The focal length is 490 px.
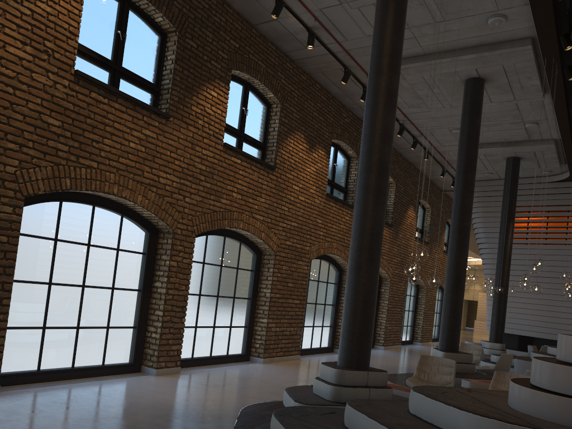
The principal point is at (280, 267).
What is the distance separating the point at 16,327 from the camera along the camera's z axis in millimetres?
5974

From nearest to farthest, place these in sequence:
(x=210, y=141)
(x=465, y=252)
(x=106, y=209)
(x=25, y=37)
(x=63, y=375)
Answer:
(x=25, y=37) → (x=63, y=375) → (x=106, y=209) → (x=210, y=141) → (x=465, y=252)

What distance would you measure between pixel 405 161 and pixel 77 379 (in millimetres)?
12431

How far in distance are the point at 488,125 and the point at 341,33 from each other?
17.9 feet

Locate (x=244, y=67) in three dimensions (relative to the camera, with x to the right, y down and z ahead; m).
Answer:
(-0.63, -3.54, 8.68)

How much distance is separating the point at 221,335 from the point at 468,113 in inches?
251

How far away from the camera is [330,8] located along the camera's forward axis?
800 centimetres

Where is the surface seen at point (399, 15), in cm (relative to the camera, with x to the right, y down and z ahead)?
(140, -296, 578)

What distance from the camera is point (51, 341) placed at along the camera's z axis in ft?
21.0

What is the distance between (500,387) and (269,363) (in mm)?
4652

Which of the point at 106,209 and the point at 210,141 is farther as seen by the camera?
the point at 210,141

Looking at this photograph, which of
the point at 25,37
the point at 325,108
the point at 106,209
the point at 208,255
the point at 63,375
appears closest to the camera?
the point at 25,37

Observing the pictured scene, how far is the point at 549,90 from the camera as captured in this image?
9.56 meters

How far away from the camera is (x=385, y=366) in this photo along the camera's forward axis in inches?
456

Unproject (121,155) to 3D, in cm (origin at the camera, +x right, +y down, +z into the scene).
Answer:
(-214, -152, 664)

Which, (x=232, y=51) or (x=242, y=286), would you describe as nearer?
(x=232, y=51)

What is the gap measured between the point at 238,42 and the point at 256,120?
1508 mm

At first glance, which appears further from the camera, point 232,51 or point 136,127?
point 232,51

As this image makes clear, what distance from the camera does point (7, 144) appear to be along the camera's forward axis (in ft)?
17.6

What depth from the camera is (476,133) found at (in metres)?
9.47

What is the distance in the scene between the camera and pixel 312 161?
35.8ft

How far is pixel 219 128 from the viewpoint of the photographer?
8.25 metres

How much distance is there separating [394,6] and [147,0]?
11.2 feet
